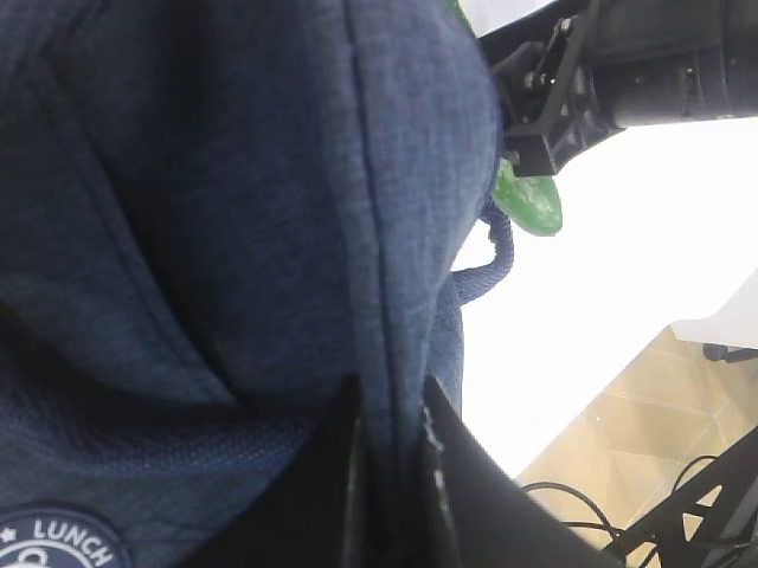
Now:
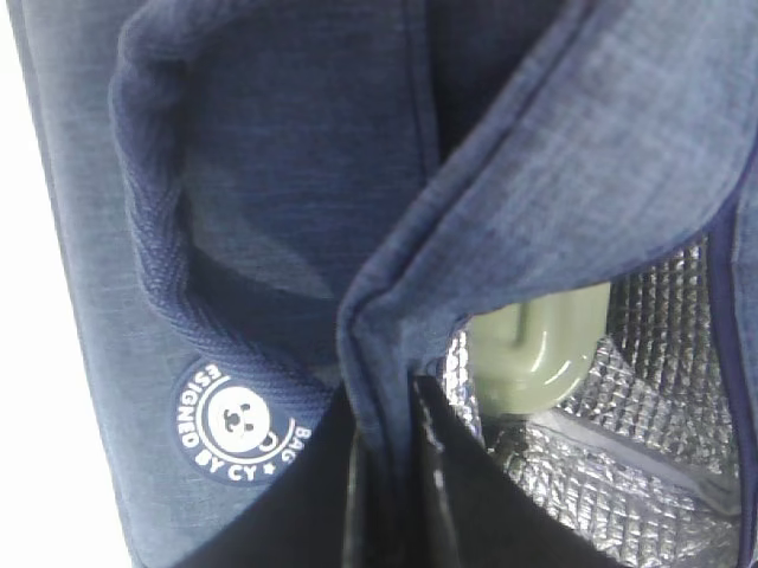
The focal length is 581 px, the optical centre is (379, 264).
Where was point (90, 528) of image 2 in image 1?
out of view
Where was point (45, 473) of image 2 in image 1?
out of view
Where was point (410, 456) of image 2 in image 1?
on the gripper
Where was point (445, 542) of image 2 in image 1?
on the gripper
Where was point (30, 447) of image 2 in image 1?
out of view
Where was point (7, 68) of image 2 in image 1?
out of view
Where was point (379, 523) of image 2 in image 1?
on the gripper
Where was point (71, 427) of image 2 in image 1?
out of view
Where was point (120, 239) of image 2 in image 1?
out of view
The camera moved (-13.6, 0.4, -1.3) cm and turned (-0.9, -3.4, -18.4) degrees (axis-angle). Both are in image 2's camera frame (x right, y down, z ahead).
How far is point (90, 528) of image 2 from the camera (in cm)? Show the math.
Match in image 1: out of view, so can't triangulate
Depth ~ 24.5 cm
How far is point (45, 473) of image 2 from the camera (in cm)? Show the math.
Match in image 1: out of view, so can't triangulate
Depth ~ 23.4 cm
